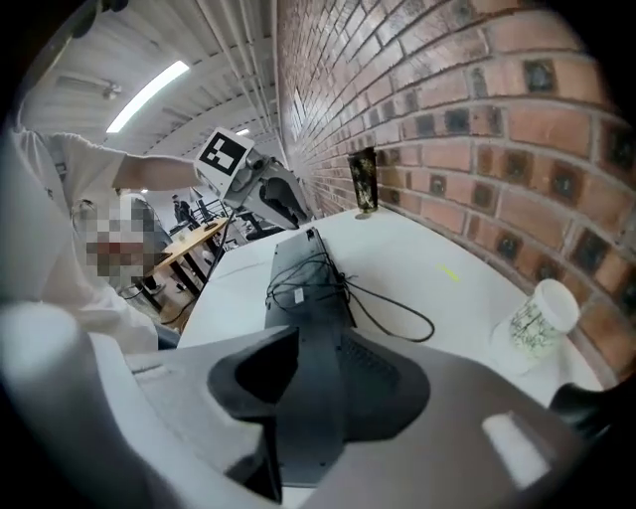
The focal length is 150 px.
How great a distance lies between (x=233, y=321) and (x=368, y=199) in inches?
18.99

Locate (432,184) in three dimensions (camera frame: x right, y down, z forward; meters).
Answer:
(0.250, -0.149, 0.266)

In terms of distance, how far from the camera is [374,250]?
313 millimetres

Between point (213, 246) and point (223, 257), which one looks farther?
point (213, 246)

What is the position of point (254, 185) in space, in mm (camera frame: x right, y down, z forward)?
(-103, -109, 221)

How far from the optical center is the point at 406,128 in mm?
260

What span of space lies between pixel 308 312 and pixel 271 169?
232 mm

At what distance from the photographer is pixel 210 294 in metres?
0.323

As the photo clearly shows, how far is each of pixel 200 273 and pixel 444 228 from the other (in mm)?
2349

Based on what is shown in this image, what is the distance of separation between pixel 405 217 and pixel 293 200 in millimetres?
332

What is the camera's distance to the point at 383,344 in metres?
0.072

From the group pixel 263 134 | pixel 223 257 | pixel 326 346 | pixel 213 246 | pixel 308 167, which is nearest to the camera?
pixel 326 346

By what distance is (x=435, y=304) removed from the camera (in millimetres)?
173

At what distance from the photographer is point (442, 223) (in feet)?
0.904

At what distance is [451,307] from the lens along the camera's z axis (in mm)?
159

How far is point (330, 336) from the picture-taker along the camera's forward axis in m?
0.148

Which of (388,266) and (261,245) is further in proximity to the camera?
(261,245)
